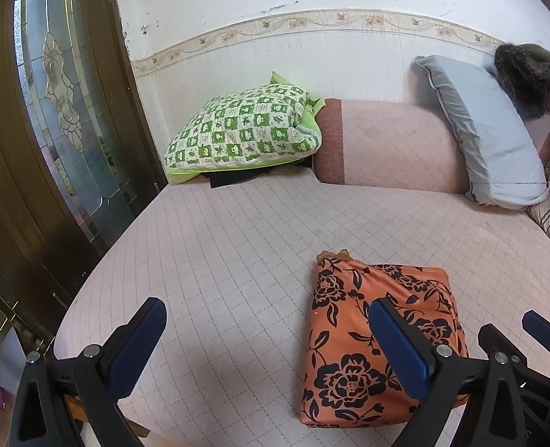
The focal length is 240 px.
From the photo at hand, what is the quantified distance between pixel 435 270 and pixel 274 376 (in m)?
0.306

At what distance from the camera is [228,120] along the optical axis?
618mm

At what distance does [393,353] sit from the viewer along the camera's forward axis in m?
0.081

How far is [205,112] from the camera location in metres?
0.703

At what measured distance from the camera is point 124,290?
17.27 inches

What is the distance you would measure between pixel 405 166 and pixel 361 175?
0.141 m

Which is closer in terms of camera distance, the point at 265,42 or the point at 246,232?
the point at 246,232

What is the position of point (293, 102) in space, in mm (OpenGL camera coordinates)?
(60, 372, -672)

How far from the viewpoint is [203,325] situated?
36.1 cm

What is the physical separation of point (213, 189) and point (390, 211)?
1.721ft

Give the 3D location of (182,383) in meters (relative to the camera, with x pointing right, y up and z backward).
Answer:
(-0.134, -0.235, -0.277)

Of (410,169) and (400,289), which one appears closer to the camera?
(400,289)

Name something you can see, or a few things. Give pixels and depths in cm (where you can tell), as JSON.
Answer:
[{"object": "grey pillow", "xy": [489, 137]}, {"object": "green checked pillow", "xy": [243, 133], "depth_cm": 60.6}, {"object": "pink bolster", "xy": [391, 145], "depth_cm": 61.6}, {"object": "pink quilted bed", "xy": [251, 259], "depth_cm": 47.9}]

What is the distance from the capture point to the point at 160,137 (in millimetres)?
1122

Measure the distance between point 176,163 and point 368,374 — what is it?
29.02 inches

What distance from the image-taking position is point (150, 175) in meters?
1.132

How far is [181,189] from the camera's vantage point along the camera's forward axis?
78.0cm

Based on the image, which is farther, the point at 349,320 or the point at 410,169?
the point at 410,169
